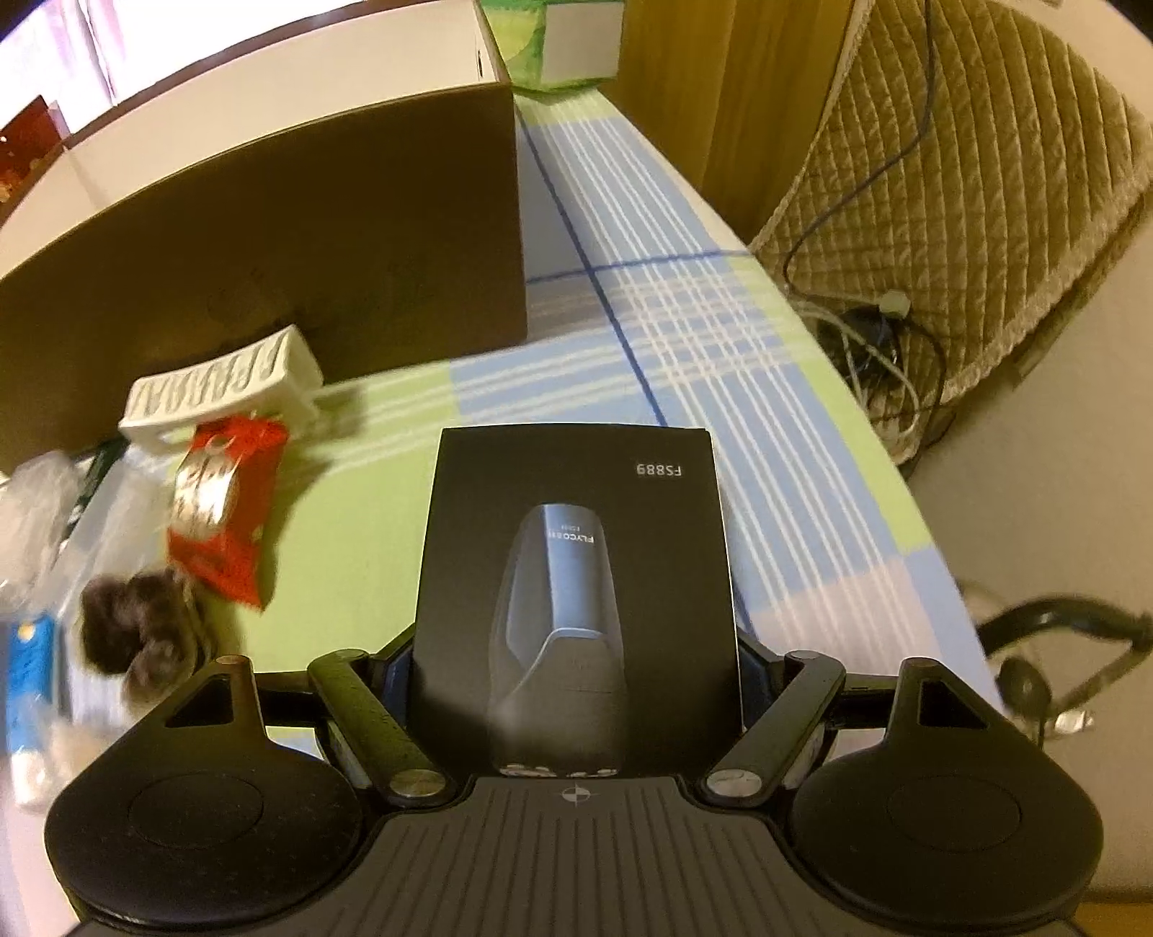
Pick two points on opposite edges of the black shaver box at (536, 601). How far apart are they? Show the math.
Physical size ~ 6.9 cm
Opposite edges: (418, 601), (731, 601)
Size in the image = 731 - 418 = 313 px
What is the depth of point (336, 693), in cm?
7.9
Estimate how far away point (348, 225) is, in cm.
14.8
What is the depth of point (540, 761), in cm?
9.6
